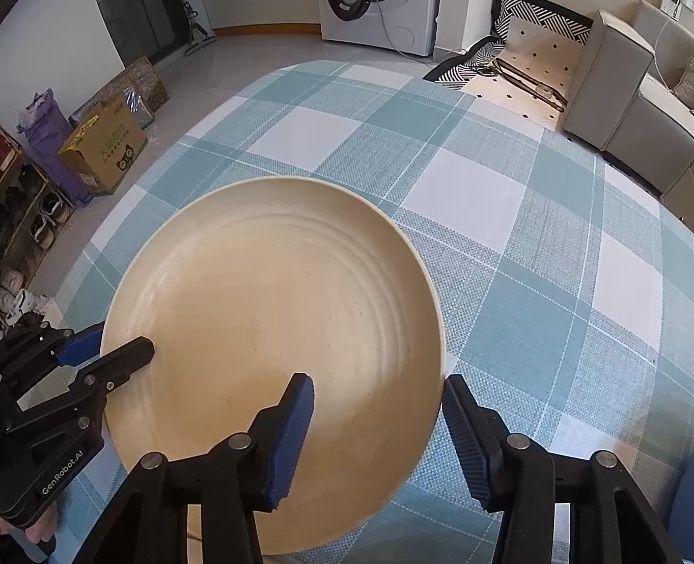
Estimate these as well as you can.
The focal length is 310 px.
Guess how far the spot at <407, 67> is from the lens. Use centimeters. Reply in plain English.
=> Its depth is about 113.1 cm.
how far away is the spot at <604, 506> from the spot at <489, 259>
Use centimeters. Reply in plain English.
=> My estimate is 16.0 cm.
For the spot at <559, 484> and the spot at <375, 42>, whose distance to the camera is larger? Reply in plain English.
=> the spot at <375, 42>
Range to the spot at <604, 506> (centimeters)? Reply in plain English.
=> I'd estimate 3.7 cm.
Estimate how far from the lens the spot at <343, 58> is. Use centimeters. Reply in plain English.
=> The depth is 121.6 cm.
For this image, determine the depth of the spot at <489, 259>. Use centimeters. Reply in plain English.
=> Around 18.0 cm.
I need to know if the spot at <516, 263> is closer than 30 cm to the camera.
=> Yep.
So how far is the spot at <559, 484> from the spot at <375, 42> (centimeters)? Reply in plain English.
=> I get 166.5 cm.
